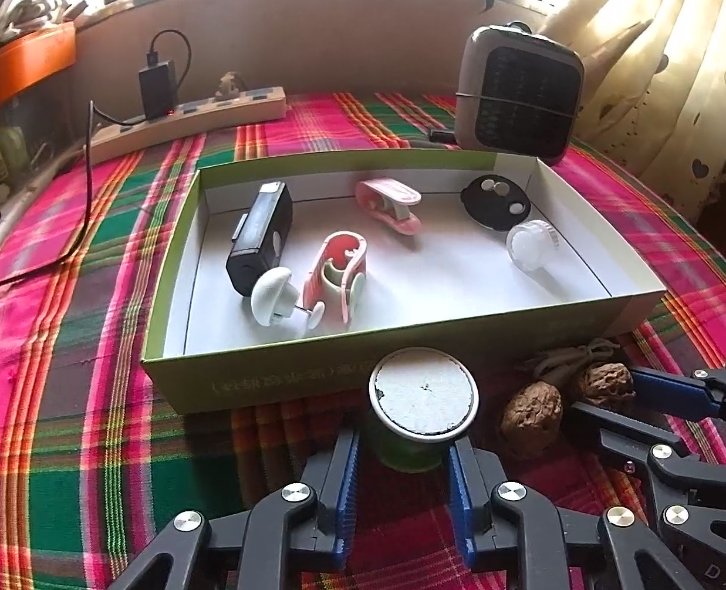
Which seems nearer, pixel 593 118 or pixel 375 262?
pixel 375 262

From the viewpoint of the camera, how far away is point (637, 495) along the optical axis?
101 millimetres

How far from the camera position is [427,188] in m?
0.243

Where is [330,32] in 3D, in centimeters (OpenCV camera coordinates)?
(-6.0, -40.2, 44.6)

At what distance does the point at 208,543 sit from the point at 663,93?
2.916 feet

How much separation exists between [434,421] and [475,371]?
0.183 ft

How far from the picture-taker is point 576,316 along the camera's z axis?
0.135m

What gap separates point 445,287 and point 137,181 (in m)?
0.285

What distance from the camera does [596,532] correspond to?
0.054 metres

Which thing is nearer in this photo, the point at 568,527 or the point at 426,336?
the point at 568,527

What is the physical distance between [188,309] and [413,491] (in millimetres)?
128

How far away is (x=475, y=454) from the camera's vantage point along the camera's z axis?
9.0cm

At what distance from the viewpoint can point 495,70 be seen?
250 millimetres

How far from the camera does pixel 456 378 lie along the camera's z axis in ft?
0.351

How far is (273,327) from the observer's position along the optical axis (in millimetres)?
157

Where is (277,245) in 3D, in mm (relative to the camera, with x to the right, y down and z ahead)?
(-43, -25, 177)

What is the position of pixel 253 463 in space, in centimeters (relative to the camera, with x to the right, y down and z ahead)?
(-4.1, 5.9, 11.6)

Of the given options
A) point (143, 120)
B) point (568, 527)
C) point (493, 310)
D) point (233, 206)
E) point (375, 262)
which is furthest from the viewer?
point (143, 120)

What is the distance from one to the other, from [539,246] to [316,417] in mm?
146

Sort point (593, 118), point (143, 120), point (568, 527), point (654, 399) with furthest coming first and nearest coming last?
point (593, 118) > point (143, 120) > point (654, 399) > point (568, 527)

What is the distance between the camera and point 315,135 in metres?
0.332

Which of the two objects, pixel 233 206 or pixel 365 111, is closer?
pixel 233 206

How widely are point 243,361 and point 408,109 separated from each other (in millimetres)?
428
